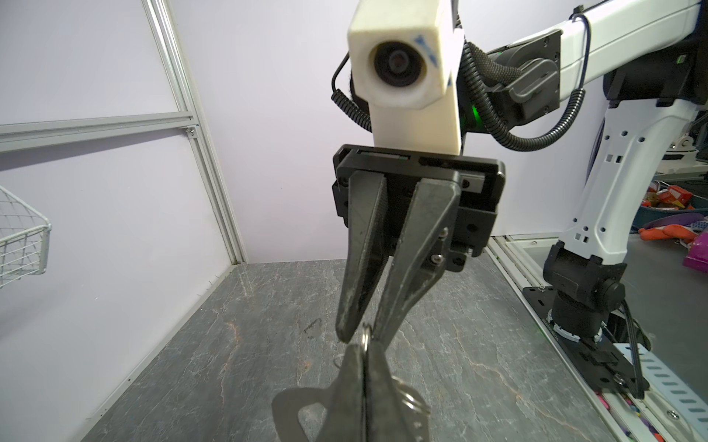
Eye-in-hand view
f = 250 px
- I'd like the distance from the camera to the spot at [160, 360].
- 18.0 in
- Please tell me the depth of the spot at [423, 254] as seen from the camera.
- 4.6 in
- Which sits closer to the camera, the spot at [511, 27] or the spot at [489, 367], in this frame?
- The spot at [489, 367]
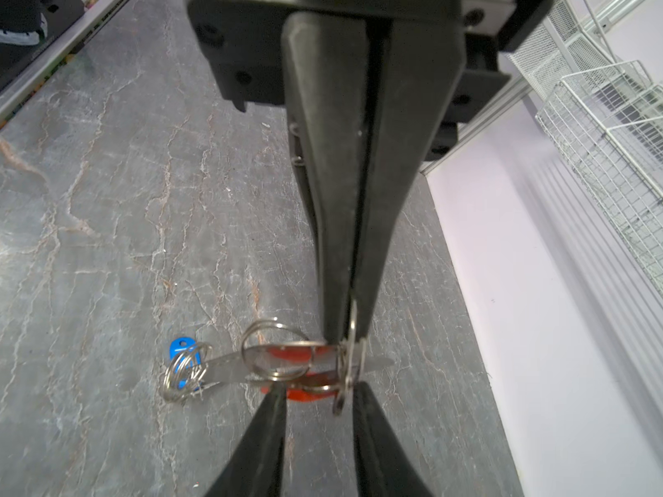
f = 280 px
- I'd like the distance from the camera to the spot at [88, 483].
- 6.9 in
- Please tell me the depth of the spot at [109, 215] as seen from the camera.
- 9.7 in
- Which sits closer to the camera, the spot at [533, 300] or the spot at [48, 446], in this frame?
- The spot at [48, 446]
